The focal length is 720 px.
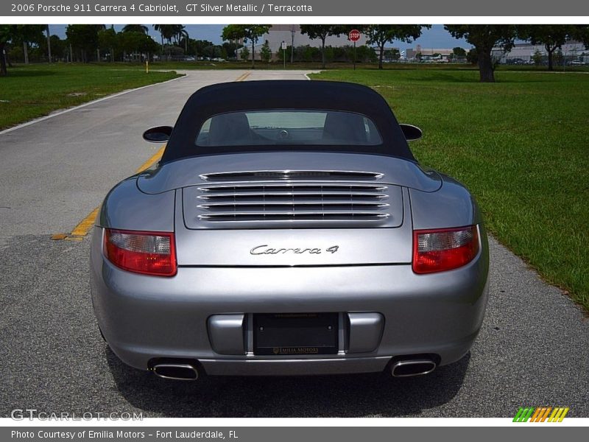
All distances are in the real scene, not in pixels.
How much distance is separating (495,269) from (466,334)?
2721 millimetres

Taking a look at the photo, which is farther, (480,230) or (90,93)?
(90,93)

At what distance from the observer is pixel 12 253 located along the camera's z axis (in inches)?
240

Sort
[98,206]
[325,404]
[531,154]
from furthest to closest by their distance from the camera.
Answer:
[531,154], [98,206], [325,404]

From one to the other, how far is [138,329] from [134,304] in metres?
0.12

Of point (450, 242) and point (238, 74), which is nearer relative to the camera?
point (450, 242)

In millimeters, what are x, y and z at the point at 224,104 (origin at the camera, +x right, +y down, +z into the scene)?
(-421, -706, 4328)

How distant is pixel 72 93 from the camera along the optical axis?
97.5ft

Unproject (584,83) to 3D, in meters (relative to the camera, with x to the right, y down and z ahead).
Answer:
(17.37, -8.21, 42.81)

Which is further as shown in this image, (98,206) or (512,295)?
(98,206)

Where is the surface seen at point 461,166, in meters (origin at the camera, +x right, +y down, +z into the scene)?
(2.58, -0.84, 11.05)

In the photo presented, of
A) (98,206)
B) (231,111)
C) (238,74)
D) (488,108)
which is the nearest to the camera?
(231,111)

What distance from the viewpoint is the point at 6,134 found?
15859mm

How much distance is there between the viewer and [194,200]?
10.2 feet

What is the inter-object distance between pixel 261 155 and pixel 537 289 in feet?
9.09

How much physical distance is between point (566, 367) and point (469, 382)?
574mm

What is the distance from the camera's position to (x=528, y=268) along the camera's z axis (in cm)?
580

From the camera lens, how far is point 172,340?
3.01 meters

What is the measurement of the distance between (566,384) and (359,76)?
43229 mm

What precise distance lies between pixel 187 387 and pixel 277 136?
183 cm

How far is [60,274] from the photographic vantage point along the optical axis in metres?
5.50

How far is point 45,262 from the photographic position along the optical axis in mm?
5812

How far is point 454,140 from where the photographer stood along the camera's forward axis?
48.2 ft
